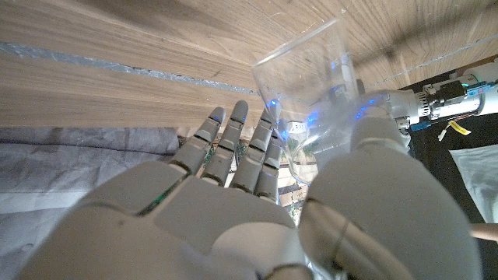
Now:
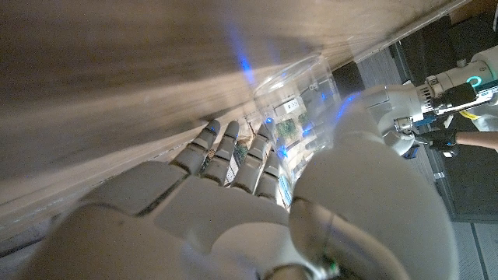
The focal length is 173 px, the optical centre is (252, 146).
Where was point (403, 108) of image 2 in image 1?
[402, 108]
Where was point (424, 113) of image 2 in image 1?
[420, 117]
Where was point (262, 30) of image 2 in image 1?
out of view
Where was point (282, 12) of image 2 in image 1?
out of view
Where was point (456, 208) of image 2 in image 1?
out of view
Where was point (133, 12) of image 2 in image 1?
out of view
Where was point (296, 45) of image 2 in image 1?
out of view
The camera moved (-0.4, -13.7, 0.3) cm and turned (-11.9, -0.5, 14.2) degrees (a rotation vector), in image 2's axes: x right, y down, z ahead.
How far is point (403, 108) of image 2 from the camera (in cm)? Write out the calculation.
Same point in image 1: (402, 108)
Lens distortion: small
With the camera's turn undone = (402, 108) rotated by (11.9, 0.5, -14.2) degrees = (399, 27)
Shift in y = 27 - 108 = -81 px
Pixels from centre = 27 - 146 = -119 px
Depth = (focal length * move down - pixels from centre * move ahead) / shift = (173 * (-13.7) - (-119) * 0.3) / (-81) = (-2370.1 - (-35.7)) / (-81) = -2334.4 / (-81) = 28.8 cm
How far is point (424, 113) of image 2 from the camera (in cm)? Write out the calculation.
Same point in image 1: (420, 117)
Lens distortion: small
With the camera's turn undone = (420, 117) rotated by (11.9, 0.5, -14.2) degrees = (420, 32)
Shift in y = 32 - 113 = -81 px
Pixels from centre = 32 - 146 = -114 px
Depth = (focal length * move down - pixels from centre * move ahead) / shift = (173 * (-13.7) - (-114) * 0.3) / (-81) = (-2370.1 - (-34.2)) / (-81) = -2335.9 / (-81) = 28.8 cm
